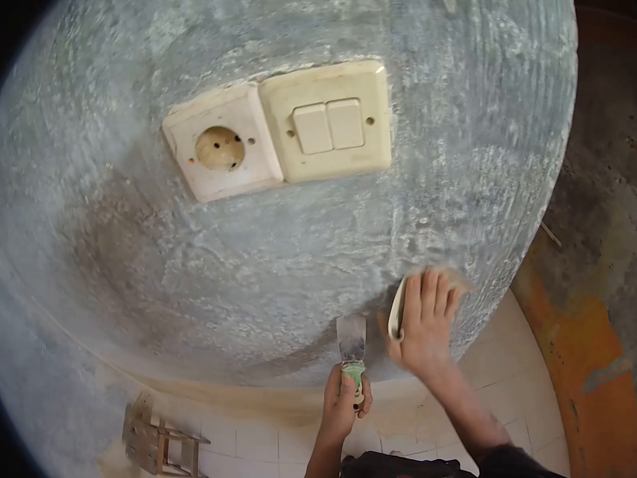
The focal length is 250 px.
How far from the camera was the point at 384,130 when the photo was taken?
0.148 meters

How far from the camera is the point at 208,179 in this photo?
0.174 m

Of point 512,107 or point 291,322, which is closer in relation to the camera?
point 512,107

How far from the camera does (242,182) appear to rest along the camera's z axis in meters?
0.178

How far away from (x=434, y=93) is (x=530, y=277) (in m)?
1.835

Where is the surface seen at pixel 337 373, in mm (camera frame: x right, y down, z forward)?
(25, 205, 332)

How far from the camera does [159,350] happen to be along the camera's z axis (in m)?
0.489

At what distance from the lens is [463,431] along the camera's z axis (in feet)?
0.838

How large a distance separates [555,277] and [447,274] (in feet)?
5.012

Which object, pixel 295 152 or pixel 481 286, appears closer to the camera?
pixel 295 152

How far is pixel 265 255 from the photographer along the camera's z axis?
0.807 ft

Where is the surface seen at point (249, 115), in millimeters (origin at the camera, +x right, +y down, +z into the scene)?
(-47, -81, 142)

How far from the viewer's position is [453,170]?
0.171 metres

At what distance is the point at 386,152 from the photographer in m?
0.160

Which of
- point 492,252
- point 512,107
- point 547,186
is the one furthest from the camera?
point 492,252

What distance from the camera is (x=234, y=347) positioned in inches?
16.36

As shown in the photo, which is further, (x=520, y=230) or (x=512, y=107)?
(x=520, y=230)

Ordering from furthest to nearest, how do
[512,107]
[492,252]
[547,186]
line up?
[492,252]
[547,186]
[512,107]

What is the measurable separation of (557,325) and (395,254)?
1.685m

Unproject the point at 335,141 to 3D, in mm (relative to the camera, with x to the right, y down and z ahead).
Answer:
(10, -64, 152)

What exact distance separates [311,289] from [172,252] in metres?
0.171

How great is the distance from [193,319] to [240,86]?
35.9 centimetres

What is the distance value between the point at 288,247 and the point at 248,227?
44 mm
